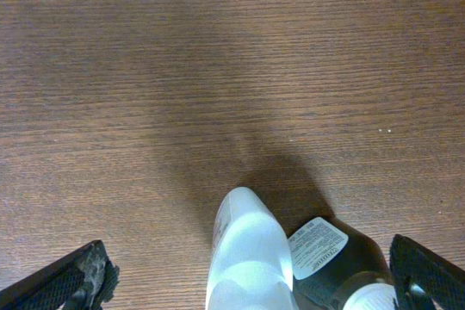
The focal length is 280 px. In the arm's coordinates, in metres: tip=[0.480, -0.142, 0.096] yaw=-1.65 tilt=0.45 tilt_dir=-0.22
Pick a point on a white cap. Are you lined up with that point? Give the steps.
White cap: at (373, 297)
Spot straight below the gripper: (229, 210)
Offset right in the picture: about 0.059 m
Offset up in the picture: about -0.024 m
Picture right, in the arm's axes = (cos(yaw), sin(yaw)) = (cos(-1.65), sin(-1.65)) = (-0.079, -0.997)
Picture up, in the arm's axes = (-sin(yaw), cos(yaw)) = (0.997, -0.079)
Move = offset right * picture right + offset up * picture up = 0.059 * (-0.079, -0.997) + (-0.024) * (0.997, -0.079) = (-0.029, -0.057) m
Goal = tip + move = (0.480, -0.142) + (-0.029, -0.057) = (0.451, -0.199) m
Length of the move = sqrt((-0.029)^2 + (-0.057)^2) = 0.064 m
Lined up (within 0.02 m)? 0.064 >= 0.02, so no
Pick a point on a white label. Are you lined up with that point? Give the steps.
White label: at (318, 241)
Spot straight below the gripper: (229, 210)
Offset right in the picture: about 0.051 m
Offset up in the picture: about -0.015 m
Picture right, in the arm's axes = (cos(yaw), sin(yaw)) = (cos(-1.65), sin(-1.65)) = (-0.079, -0.997)
Picture up, in the arm's axes = (-sin(yaw), cos(yaw)) = (0.997, -0.079)
Move = offset right * picture right + offset up * picture up = 0.051 * (-0.079, -0.997) + (-0.015) * (0.997, -0.079) = (-0.019, -0.050) m
Goal = tip + move = (0.480, -0.142) + (-0.019, -0.050) = (0.461, -0.192) m
Length of the move = sqrt((-0.019)^2 + (-0.050)^2) = 0.053 m
Lined up (within 0.02 m)? 0.053 >= 0.02, so no
